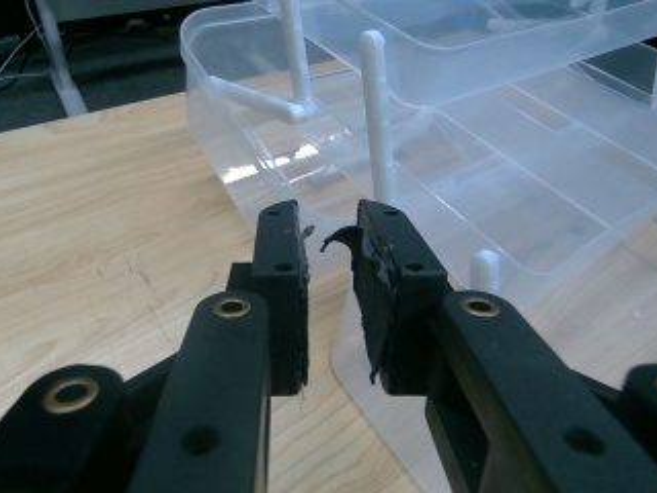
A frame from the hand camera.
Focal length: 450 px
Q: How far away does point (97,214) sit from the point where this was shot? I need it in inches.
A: Roughly 13.6 inches from the viewpoint.
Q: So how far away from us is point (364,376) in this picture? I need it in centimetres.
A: It's roughly 28.9 centimetres from the lens.
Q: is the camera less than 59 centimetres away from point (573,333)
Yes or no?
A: Yes.
